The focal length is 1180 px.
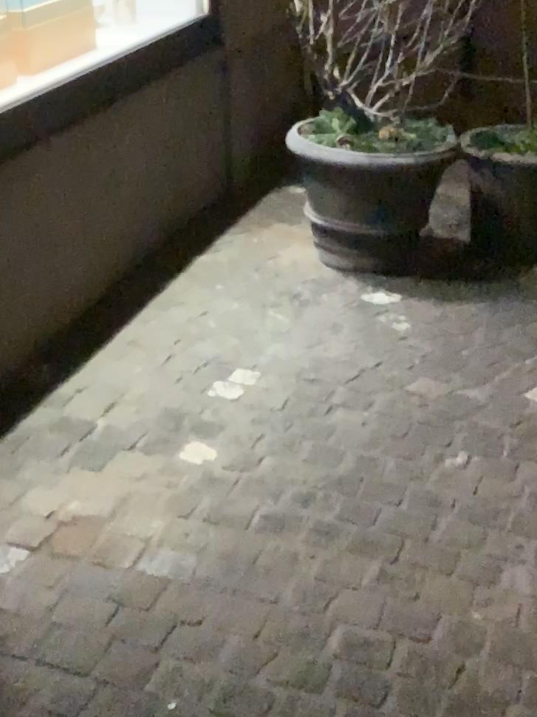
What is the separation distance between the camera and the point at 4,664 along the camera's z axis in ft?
6.60

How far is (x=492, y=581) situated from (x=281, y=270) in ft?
5.86

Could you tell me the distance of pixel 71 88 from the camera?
10.8 feet

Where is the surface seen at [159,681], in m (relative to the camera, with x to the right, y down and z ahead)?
(-0.19, 0.55, 2.00)

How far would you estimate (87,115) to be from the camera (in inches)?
135

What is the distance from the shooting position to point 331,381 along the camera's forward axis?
314 centimetres

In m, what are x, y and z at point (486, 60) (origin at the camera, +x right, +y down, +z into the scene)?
(0.75, -1.03, 4.18)

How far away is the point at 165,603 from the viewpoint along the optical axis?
220 cm

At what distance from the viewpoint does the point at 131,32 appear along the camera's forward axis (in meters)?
3.96

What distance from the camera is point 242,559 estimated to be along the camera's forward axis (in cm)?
235

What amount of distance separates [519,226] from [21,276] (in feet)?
5.84

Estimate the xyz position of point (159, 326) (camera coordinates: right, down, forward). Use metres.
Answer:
(-0.32, -0.09, 3.44)

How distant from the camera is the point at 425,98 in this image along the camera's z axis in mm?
4009

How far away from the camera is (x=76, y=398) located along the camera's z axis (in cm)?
299
